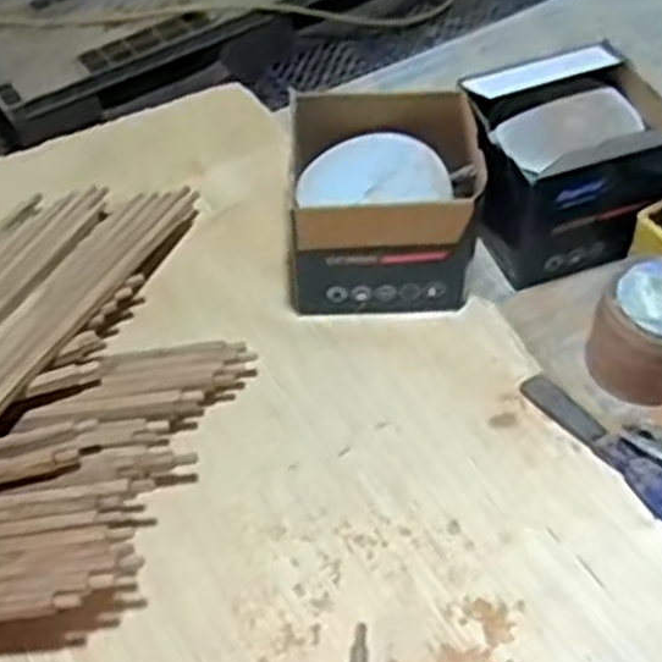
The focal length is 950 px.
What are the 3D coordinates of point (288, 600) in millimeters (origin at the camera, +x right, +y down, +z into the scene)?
(-27, 169, 593)

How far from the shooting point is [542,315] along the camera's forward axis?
0.729m

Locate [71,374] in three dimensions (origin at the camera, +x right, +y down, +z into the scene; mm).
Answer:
(-181, 30, 667)

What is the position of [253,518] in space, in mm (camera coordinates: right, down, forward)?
(-52, 125, 631)

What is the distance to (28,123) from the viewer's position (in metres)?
1.878

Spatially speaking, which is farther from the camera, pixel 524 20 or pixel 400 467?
pixel 524 20

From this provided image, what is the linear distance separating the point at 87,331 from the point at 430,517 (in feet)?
0.917

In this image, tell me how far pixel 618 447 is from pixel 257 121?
45.5 cm

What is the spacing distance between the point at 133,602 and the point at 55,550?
0.216 feet

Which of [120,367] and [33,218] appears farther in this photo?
[33,218]

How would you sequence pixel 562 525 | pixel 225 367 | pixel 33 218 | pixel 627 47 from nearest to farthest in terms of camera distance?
pixel 562 525
pixel 225 367
pixel 33 218
pixel 627 47

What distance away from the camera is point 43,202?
31.92 inches

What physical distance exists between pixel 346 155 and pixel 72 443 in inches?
11.48

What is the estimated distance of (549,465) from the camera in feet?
2.099

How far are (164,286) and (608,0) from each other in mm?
542

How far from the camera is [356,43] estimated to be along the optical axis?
85.10 inches

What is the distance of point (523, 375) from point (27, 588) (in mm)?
363

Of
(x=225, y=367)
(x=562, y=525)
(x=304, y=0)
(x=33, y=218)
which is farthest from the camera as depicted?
(x=304, y=0)

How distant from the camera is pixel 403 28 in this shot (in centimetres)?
218.3

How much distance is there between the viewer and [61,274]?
710 mm

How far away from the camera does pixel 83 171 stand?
84.3 cm

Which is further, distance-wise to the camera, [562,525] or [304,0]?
[304,0]

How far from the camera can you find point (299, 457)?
0.657 m
